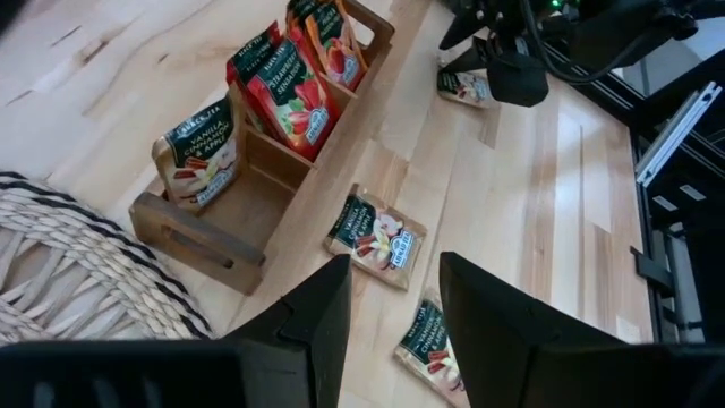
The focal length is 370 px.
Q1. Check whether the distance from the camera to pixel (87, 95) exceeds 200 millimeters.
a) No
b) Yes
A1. b) Yes

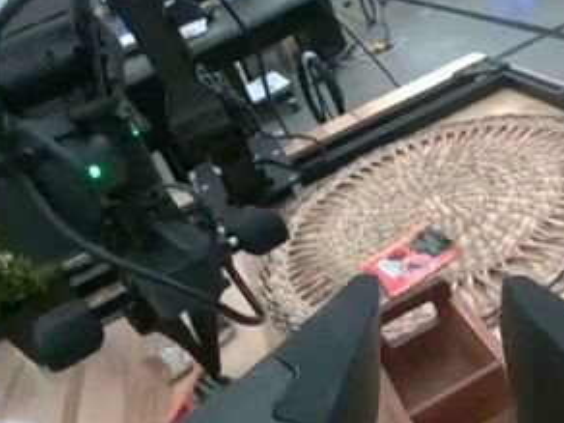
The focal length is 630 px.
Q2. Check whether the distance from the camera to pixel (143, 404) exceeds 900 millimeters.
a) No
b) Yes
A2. a) No

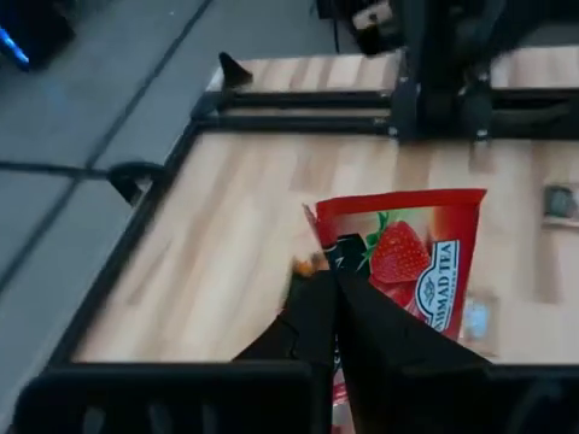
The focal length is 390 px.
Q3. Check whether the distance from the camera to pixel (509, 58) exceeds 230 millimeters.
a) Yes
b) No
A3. a) Yes

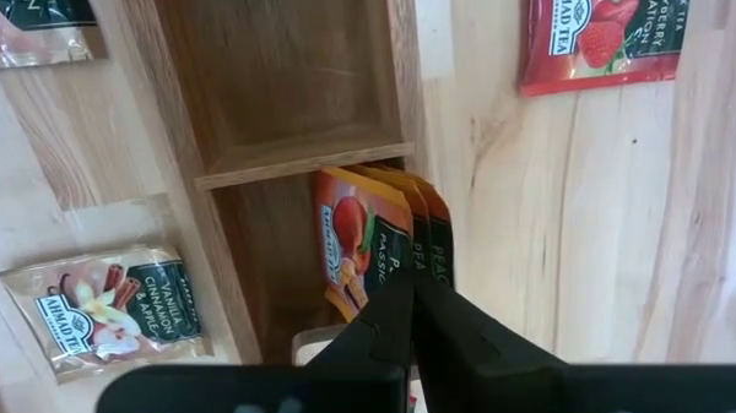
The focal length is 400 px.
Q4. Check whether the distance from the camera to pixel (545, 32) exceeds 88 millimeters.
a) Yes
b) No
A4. a) Yes

